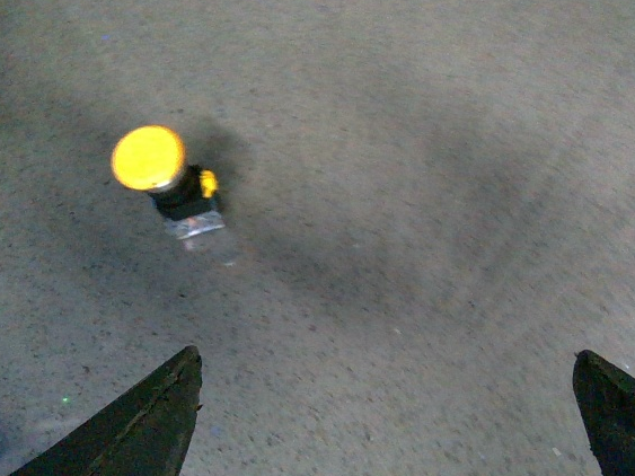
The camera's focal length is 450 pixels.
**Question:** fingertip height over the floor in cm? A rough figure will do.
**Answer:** roughly 16 centimeters

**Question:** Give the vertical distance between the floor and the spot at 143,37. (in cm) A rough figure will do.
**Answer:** roughly 0 centimeters

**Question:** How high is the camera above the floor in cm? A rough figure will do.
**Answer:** roughly 26 centimeters

